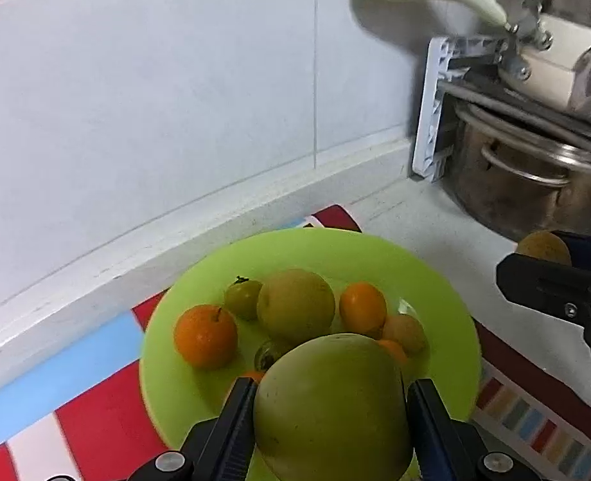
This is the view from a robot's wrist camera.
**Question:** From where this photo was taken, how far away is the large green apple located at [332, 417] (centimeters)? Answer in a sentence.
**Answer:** Relative to the camera, the large green apple located at [332, 417] sits at a depth of 8.6 cm.

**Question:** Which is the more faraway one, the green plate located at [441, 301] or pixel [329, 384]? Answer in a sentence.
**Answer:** Comparing the green plate located at [441, 301] with pixel [329, 384], the object at greater depth is the green plate located at [441, 301].

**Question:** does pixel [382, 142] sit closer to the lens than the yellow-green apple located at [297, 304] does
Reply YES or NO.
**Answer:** NO

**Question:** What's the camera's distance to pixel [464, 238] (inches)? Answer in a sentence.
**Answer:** From the viewpoint of this photo, pixel [464, 238] is 13.9 in away.

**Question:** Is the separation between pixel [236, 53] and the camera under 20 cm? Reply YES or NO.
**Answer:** NO

